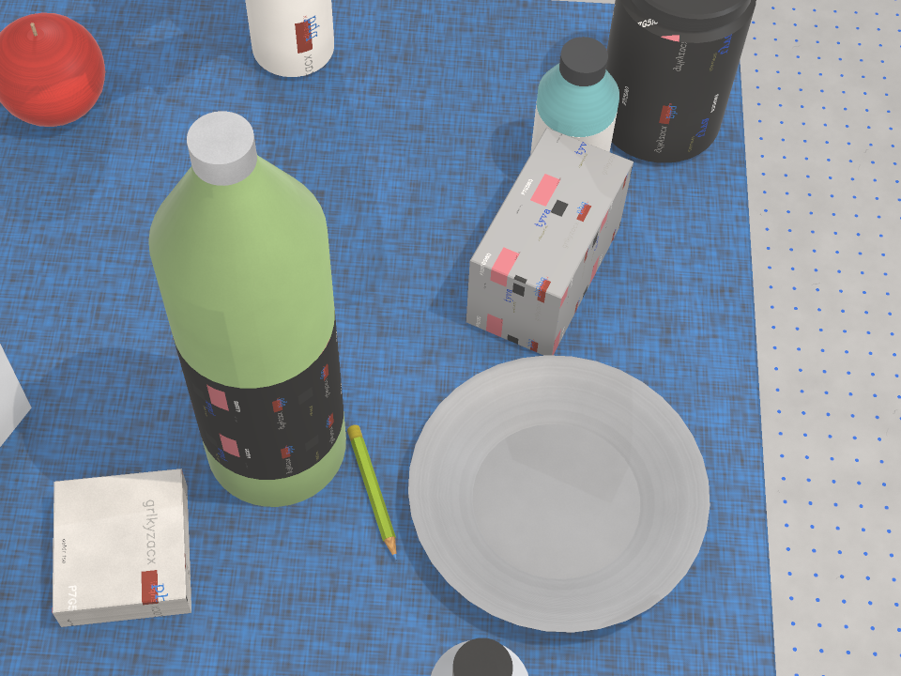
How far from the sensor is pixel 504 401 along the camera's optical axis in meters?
0.93

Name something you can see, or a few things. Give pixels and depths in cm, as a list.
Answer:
- box [120, 547]: 86.1 cm
- bottle [252, 315]: 70.9 cm

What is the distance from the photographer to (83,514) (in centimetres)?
87.1

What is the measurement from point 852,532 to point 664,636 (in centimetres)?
90.8

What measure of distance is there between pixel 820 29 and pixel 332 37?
1.22 m

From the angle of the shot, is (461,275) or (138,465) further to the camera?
(461,275)

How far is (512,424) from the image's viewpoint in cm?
93.0

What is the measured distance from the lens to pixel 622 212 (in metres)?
1.00

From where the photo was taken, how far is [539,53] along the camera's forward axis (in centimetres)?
109.2

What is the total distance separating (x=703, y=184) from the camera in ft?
3.40

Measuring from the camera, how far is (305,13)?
3.331ft

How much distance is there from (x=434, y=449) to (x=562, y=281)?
0.13 metres

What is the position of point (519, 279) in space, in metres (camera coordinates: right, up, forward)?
(0.042, 0.036, 0.902)

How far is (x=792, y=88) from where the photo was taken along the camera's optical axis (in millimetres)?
2041

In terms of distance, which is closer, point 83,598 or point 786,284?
point 83,598

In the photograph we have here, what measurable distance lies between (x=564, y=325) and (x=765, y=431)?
881mm

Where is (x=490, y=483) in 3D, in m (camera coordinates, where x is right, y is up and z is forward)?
(0.025, -0.091, 0.911)

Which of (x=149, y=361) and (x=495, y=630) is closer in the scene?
(x=495, y=630)
